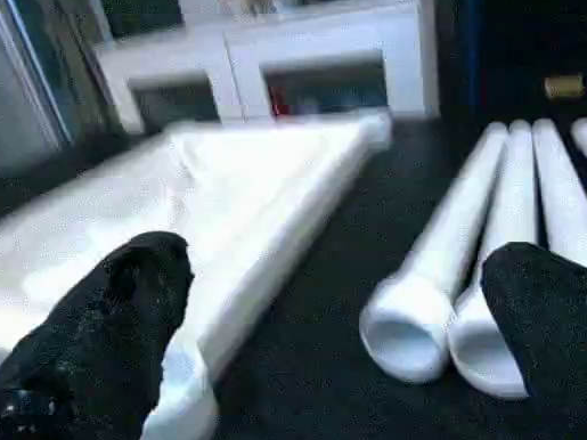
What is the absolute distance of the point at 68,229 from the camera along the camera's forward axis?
0.58 meters

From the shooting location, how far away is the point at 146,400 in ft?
0.25

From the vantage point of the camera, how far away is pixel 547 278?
78 millimetres

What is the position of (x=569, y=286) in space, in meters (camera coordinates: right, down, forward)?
(0.046, 0.011, 0.074)

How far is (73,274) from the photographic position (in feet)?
1.56

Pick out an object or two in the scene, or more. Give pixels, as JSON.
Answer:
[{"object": "white cabinet", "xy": [282, 59]}]

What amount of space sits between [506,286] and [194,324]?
0.28 m

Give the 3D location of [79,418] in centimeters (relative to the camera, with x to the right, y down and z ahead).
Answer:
(-2.9, 2.7, 6.2)

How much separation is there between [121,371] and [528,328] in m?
0.07

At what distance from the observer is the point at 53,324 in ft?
0.23

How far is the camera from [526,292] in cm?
8.1

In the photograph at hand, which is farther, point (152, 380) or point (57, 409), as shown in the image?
point (152, 380)

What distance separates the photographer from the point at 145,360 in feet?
0.26

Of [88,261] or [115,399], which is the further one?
[88,261]

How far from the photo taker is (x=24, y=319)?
14.88 inches

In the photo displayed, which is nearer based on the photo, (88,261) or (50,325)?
(50,325)

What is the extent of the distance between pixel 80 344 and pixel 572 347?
74 mm
